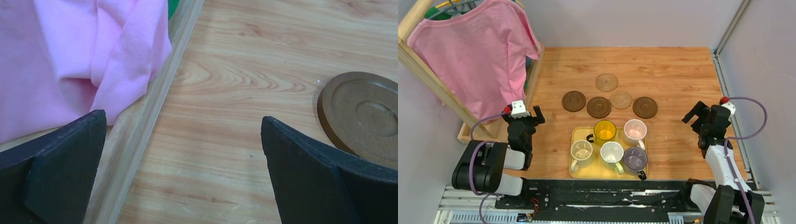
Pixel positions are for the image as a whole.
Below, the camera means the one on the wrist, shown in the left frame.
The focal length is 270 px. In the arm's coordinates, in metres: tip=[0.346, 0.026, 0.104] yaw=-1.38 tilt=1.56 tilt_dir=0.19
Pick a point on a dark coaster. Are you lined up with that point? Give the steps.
Dark coaster: pixel (364, 118)
Spot straight below the gripper: (179, 178)
Offset right in the picture ≈ 0.176 m
Offset up in the picture ≈ 0.060 m
Picture right, in the arm's axes = (cos(yaw), sin(yaw)) = (cos(-1.38), sin(-1.38)) = (0.190, -0.982)
Picture up, in the arm's axes = (-sin(yaw), cos(yaw)) = (0.982, 0.190)
Move = offset right × picture right + offset up × picture up = 0.176 × (0.190, -0.982) + 0.060 × (0.982, 0.190) = (0.092, -0.161) m
New position = tip + move = (0.346, 0.026) + (0.092, -0.161) = (0.438, -0.135) m
Distance to move = √(0.092² + (-0.161)²) = 0.185 m
Lined up (within 0.02 m)? 0.185 ≥ 0.02, so no
